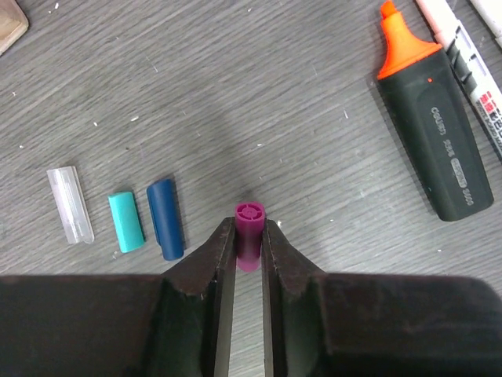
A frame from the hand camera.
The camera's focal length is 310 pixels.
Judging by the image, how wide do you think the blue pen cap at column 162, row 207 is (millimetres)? 12
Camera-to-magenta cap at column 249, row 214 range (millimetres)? 124
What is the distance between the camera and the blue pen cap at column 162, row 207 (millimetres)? 153
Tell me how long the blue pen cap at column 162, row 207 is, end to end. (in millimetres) 40
